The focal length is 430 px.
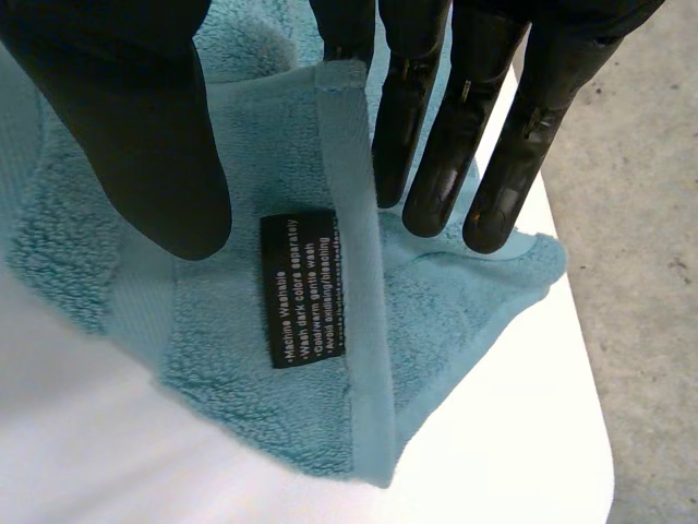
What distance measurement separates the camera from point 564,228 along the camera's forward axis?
19.80 inches

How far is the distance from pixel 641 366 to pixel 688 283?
104 millimetres

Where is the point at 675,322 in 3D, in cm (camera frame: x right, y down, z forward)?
(34.8, 6.7, 44.7)

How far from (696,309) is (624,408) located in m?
0.138

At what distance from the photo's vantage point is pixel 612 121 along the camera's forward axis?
0.458 meters

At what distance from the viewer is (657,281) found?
453mm

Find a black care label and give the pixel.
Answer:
[303,286]

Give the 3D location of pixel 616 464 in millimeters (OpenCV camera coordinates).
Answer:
(321, 243, 502)

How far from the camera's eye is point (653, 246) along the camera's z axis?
1.477 ft

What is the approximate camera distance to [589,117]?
472 millimetres

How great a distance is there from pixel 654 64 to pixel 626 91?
0.031m

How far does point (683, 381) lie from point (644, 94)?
0.995 feet

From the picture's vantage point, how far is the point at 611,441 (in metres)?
0.502

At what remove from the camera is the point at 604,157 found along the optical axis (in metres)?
0.468

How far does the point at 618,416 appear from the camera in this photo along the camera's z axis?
1.619 ft
